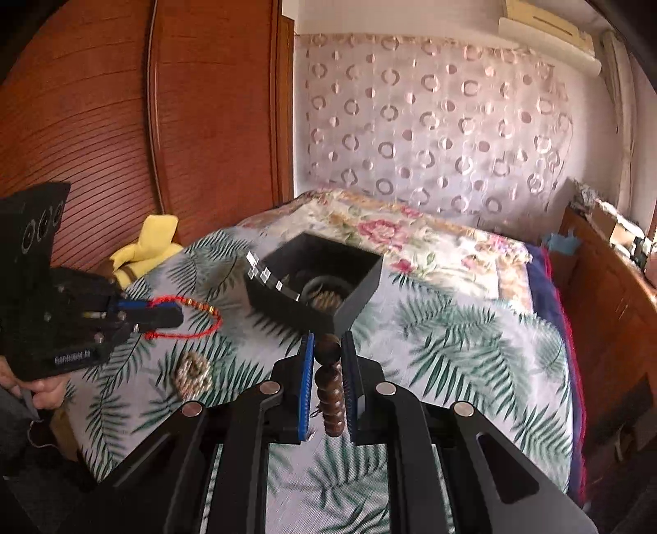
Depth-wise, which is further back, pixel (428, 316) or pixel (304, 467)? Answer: pixel (428, 316)
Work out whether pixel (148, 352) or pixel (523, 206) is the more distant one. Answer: pixel (523, 206)
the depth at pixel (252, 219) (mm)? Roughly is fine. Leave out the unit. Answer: 1106
